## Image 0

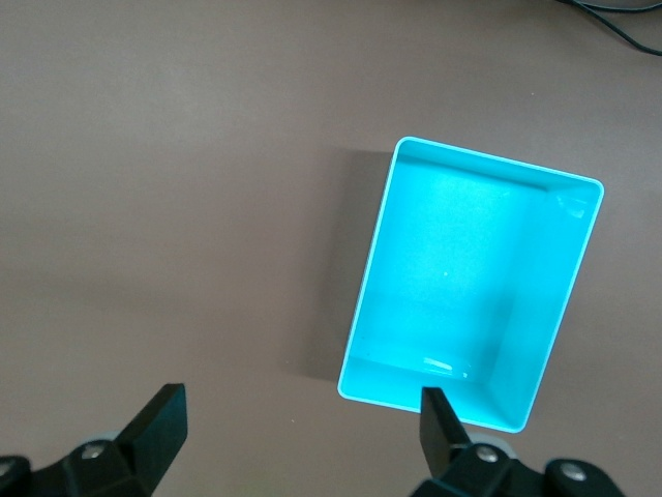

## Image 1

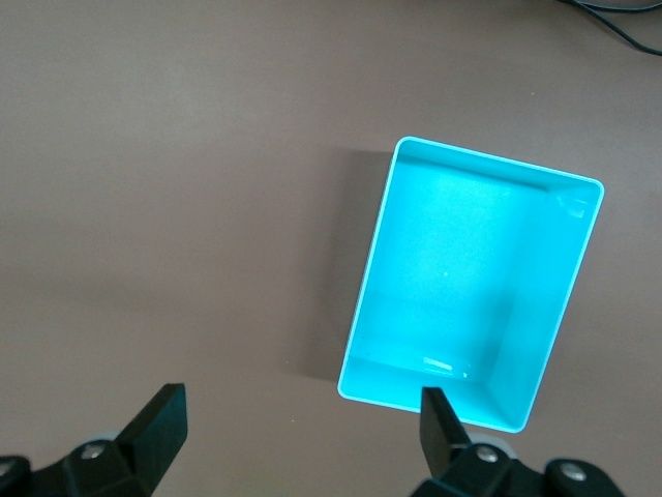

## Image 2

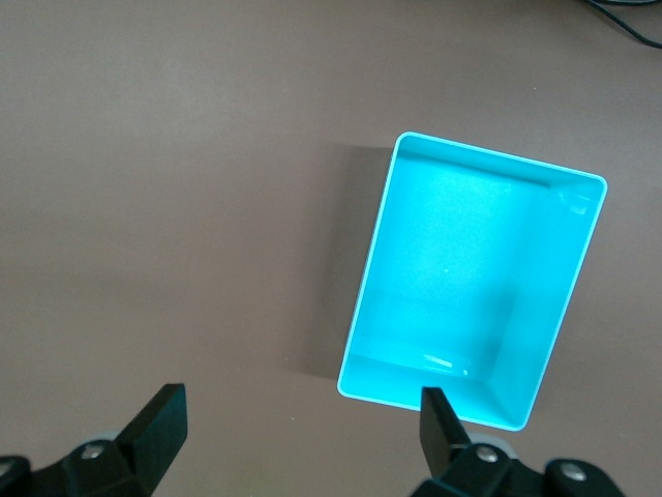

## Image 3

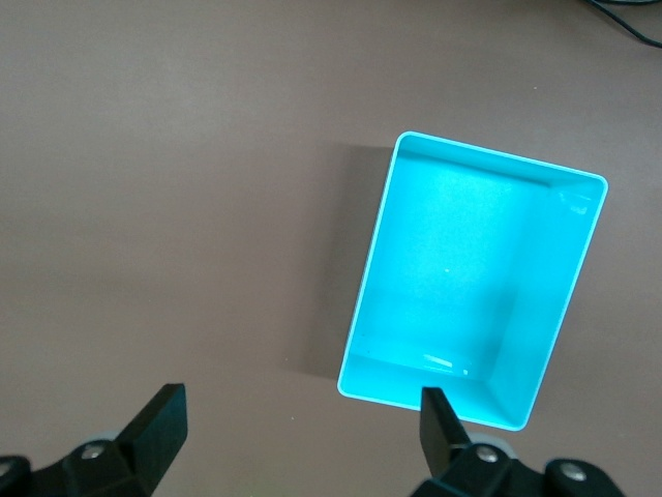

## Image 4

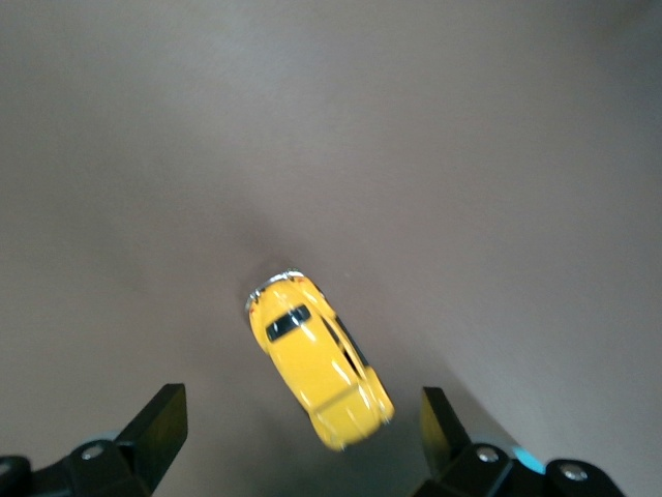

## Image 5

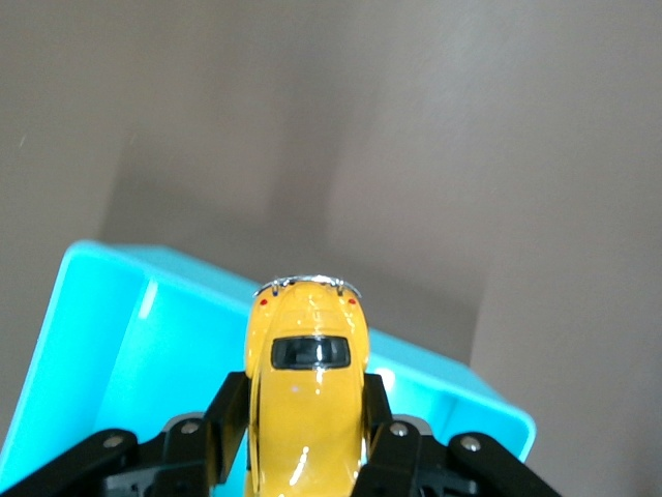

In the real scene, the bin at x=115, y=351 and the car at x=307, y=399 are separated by 29 cm, point to point.
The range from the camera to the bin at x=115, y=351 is 35 cm.
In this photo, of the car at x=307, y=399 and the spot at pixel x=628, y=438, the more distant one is the spot at pixel x=628, y=438.
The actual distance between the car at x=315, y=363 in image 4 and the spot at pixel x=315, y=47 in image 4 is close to 19 cm.
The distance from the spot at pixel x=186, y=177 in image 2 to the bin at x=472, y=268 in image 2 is 42 cm.
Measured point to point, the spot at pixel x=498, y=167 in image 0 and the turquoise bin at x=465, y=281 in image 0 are 17 cm apart.
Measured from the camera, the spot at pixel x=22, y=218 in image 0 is 57 cm away.
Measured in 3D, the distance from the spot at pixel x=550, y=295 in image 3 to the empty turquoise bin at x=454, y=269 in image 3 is 12 cm.
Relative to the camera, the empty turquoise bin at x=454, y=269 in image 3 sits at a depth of 56 cm.
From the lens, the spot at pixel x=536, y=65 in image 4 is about 25 cm away.
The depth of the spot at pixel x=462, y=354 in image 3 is 58 cm.
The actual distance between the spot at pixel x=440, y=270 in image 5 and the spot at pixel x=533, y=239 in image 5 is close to 9 cm.
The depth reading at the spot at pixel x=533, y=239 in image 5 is 34 cm.
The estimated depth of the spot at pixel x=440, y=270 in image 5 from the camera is 35 cm.
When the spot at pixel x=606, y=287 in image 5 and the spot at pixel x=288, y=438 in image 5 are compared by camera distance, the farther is the spot at pixel x=606, y=287 in image 5.
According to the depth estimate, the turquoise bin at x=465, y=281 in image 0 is 57 cm from the camera.
